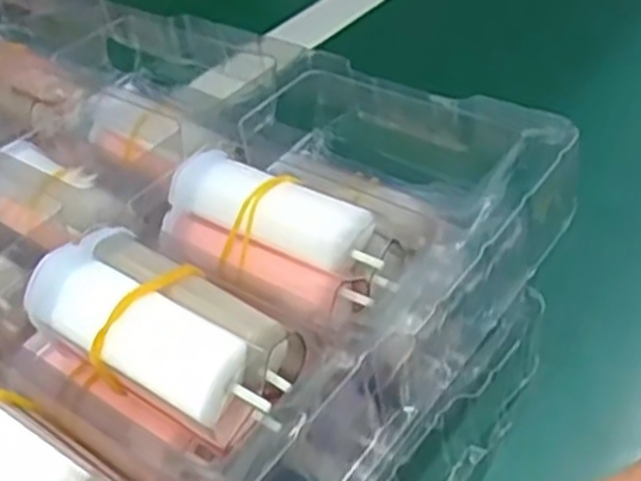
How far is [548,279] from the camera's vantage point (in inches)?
62.45

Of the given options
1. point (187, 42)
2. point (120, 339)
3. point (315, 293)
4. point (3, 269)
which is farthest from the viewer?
point (187, 42)

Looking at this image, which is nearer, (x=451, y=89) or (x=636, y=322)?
(x=451, y=89)

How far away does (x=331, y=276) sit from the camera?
216 millimetres

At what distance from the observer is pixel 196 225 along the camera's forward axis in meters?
0.24

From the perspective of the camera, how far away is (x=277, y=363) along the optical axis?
0.20m

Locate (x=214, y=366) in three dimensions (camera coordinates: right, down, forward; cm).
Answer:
(-2.5, 2.9, 19.0)

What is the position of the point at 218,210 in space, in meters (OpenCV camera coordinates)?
(-0.030, -0.009, 0.237)

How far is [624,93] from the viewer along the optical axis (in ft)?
4.16

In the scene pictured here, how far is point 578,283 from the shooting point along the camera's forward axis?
158.9cm

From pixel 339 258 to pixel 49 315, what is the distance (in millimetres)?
75

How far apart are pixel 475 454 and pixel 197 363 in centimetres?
13.1

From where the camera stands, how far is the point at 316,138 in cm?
30.7

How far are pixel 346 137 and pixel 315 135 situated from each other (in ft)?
0.04

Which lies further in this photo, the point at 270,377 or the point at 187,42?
the point at 187,42

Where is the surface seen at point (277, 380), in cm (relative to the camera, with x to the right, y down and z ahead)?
(-1.0, 3.4, 19.8)

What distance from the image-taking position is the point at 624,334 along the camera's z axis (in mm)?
1648

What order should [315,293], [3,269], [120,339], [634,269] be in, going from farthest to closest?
[634,269] → [3,269] → [315,293] → [120,339]

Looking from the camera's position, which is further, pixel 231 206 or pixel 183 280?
pixel 231 206

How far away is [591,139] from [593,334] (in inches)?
18.84

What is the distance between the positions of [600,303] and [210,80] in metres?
1.40

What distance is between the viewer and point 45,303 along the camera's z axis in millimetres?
203

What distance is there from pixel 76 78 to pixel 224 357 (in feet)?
0.80
